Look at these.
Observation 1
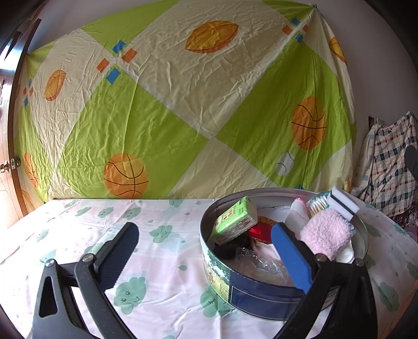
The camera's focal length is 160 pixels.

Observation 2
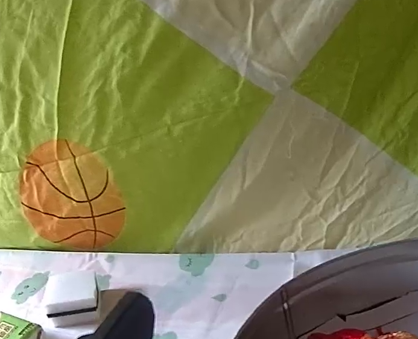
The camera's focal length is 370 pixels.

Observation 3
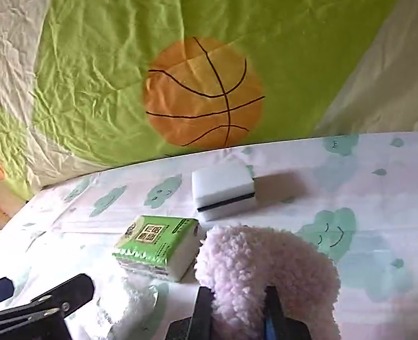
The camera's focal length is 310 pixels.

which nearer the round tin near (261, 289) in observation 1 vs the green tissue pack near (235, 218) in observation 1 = The round tin.
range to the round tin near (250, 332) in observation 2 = 7.6 inches.
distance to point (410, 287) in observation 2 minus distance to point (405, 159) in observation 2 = -3.1 inches.
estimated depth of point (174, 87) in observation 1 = 13.5 inches.
